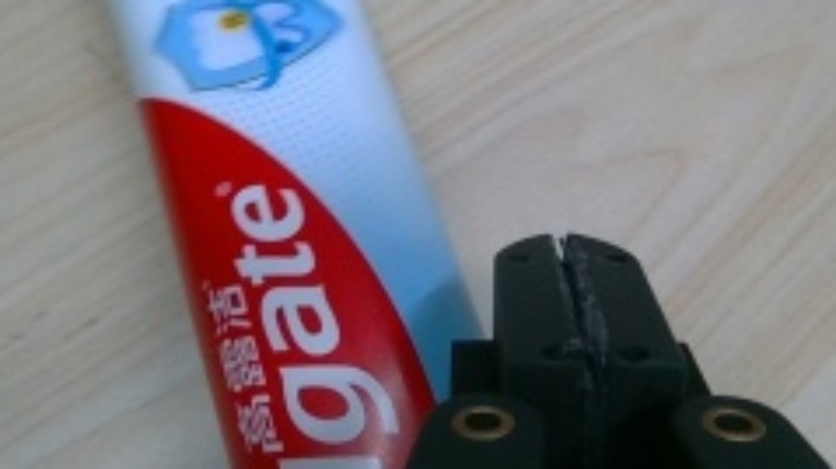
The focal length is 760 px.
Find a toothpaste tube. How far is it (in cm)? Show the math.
Location: (330, 306)
Opposite edges: (170, 211), (408, 141)
Size in the image = sqrt((408 - 170)**2 + (211 - 141)**2) = 248 px
Physical size ~ 4.3 cm
Distance from the camera = focal length * physical size / size in the image = 760 * 4.3 / 248 = 13.2 cm
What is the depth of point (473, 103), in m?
0.16
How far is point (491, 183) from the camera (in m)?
0.15
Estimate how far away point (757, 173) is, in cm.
15.7
